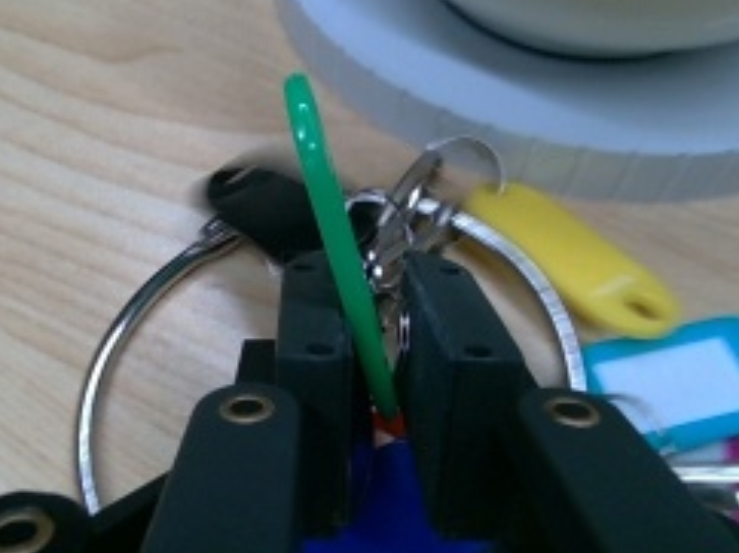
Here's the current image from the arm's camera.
The spot occupied by the yellow tag at [572, 255] is where the blue tag at [694, 368] needs to end up; what move in the camera's left/right, up/down and forward/back directions gets it there? In cm, please.
Answer: left by 1.6 centimeters / up by 2.1 centimeters / forward by 1.5 centimeters
Regarding the picture, is the blue tag at [694, 368] down or up from the white stand at [587, 114]?
Answer: down
